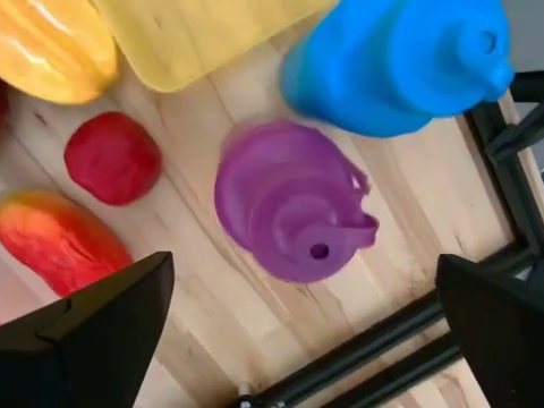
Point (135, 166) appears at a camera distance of 25.3 cm.
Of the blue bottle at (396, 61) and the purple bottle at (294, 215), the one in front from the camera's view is the blue bottle.
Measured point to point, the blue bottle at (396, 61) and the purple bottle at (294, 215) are 7.6 cm apart.
